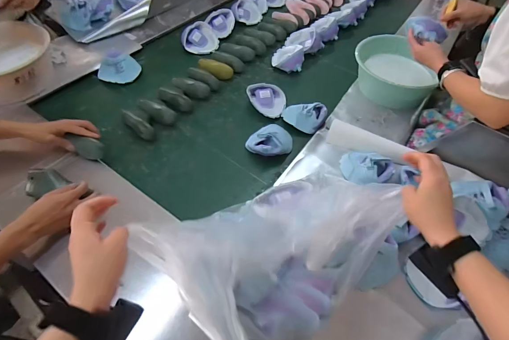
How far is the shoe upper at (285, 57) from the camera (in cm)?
114.8
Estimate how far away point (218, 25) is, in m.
1.214
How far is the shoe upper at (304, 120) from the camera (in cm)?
93.0
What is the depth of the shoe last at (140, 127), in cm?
88.0
